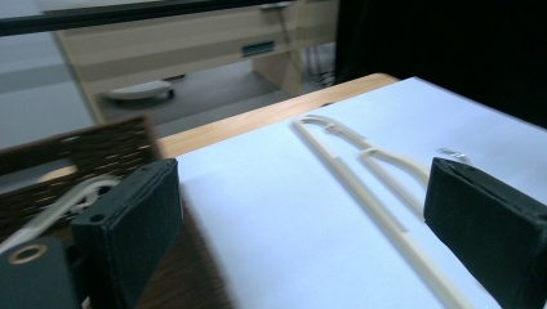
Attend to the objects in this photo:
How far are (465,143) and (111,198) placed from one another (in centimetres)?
55.3

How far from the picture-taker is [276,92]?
194.9cm

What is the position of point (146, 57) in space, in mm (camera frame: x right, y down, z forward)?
(-595, -457, 1311)

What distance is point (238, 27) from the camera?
146.2cm

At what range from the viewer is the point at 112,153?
0.33 m

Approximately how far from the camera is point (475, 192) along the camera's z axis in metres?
0.07

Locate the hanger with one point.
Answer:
[364,197]

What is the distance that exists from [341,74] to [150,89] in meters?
1.19

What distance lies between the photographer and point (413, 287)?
280 mm

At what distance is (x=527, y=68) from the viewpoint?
834 mm

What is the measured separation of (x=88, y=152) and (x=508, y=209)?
36.0 cm

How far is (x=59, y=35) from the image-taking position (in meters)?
1.10

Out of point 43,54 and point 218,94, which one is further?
point 218,94

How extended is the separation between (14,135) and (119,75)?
483 mm

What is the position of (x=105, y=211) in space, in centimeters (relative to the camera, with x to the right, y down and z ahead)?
(-3.8, 1.3, 6.2)

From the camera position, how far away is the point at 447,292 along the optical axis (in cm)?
27.5

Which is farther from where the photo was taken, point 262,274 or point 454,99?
point 454,99

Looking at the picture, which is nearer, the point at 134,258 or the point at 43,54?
the point at 134,258
